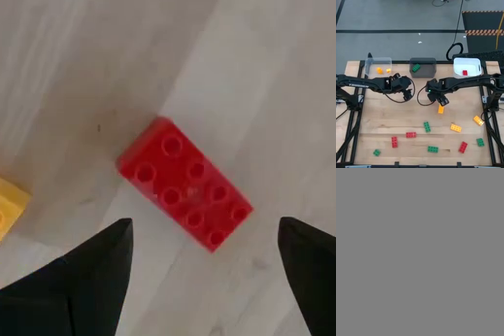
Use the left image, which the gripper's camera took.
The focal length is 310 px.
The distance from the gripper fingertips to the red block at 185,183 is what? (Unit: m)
0.036 m.
